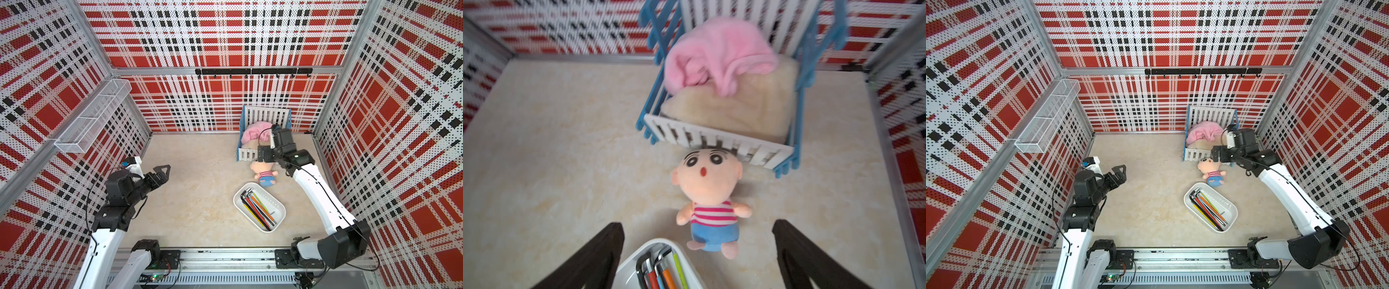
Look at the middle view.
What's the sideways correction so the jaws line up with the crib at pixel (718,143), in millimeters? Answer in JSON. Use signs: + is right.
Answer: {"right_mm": 47}
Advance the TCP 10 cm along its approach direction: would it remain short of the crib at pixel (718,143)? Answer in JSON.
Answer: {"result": true}
